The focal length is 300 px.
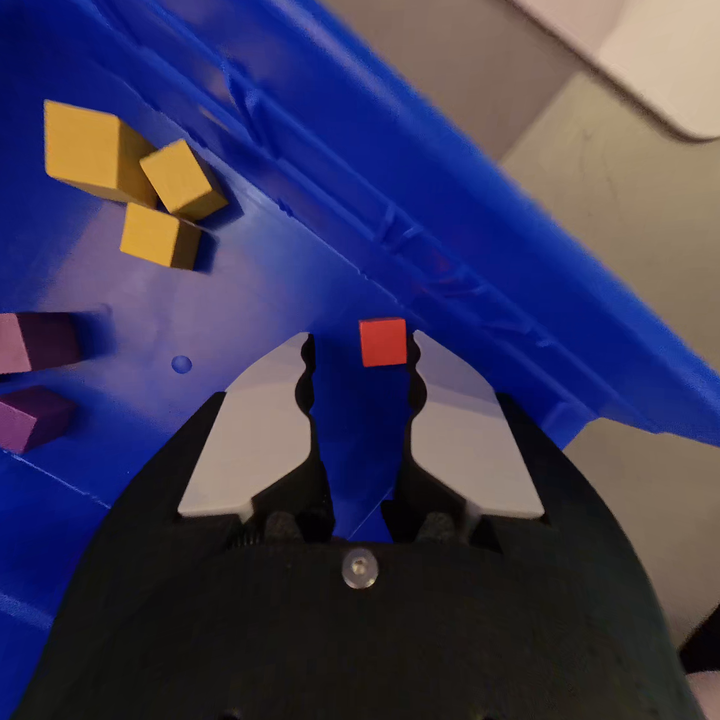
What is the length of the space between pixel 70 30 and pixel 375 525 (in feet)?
0.820

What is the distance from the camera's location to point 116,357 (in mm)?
151

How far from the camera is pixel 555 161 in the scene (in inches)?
5.71

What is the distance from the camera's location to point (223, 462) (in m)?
0.070

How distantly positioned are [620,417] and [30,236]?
0.248 m

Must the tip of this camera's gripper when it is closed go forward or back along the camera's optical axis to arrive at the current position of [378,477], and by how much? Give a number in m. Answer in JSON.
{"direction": "forward", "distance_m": 0.027}

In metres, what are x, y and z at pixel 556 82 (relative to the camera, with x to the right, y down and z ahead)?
(0.090, -0.128, 0.139)

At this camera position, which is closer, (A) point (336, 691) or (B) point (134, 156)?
(A) point (336, 691)

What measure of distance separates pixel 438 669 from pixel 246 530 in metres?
0.042

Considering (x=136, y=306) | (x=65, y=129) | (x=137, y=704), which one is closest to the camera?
(x=137, y=704)

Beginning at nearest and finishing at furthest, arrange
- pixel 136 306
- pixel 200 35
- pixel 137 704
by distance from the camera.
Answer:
1. pixel 137 704
2. pixel 200 35
3. pixel 136 306

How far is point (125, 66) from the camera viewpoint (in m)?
0.106

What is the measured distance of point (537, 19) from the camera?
13.3cm

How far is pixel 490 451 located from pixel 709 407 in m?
0.042

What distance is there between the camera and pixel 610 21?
13.2cm

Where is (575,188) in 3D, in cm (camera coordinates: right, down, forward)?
(10.5, -8.4, 14.8)

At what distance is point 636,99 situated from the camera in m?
0.141

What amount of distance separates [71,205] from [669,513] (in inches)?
14.33

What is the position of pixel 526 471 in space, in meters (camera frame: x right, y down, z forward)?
(0.038, 0.025, 0.068)

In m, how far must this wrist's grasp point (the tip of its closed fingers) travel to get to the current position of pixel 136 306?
0.110

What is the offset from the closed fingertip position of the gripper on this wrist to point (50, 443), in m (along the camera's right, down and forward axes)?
(-0.161, 0.053, 0.013)

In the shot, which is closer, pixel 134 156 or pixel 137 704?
pixel 137 704

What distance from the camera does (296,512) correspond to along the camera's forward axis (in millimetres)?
74

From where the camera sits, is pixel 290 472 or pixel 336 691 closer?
pixel 336 691

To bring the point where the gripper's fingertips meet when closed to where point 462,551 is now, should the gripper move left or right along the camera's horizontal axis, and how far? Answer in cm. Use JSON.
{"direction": "right", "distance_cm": 1.7}

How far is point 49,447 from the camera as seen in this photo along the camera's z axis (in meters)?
0.157

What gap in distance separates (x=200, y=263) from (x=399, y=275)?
97 mm
